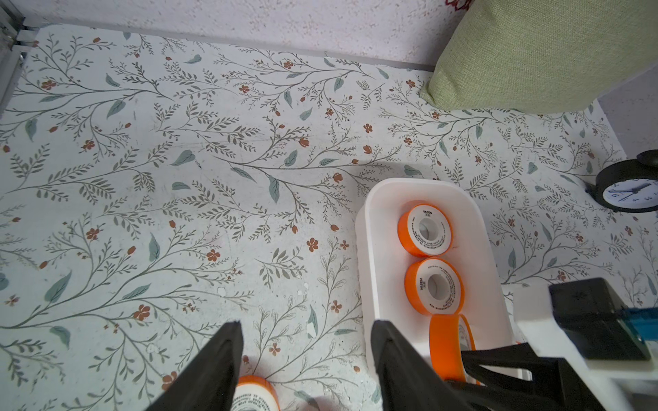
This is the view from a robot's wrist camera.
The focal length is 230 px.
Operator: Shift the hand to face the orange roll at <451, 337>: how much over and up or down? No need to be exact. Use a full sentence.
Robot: Pointing the fingers straight at the orange roll at <451, 337> calls for a shift of 13 cm right and 12 cm down.
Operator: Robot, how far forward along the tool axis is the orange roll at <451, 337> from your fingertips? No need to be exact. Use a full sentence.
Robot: The orange roll at <451, 337> lies ahead of the gripper tips, along the gripper axis, by 8 cm.
